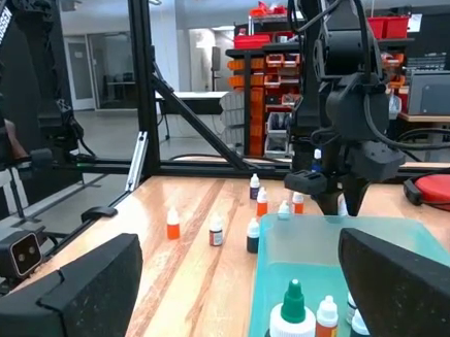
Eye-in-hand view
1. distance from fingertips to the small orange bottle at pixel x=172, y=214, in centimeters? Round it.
40 centimeters away.
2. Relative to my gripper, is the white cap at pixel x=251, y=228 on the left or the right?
I'd say right.
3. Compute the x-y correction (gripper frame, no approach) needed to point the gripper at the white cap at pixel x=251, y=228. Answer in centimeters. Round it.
Move 5 centimeters to the right and 16 centimeters down.
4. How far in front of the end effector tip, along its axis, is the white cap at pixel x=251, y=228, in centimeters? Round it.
I'd say 31 centimeters.
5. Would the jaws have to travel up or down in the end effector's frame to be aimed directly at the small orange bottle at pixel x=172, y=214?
It's down in the gripper's frame.
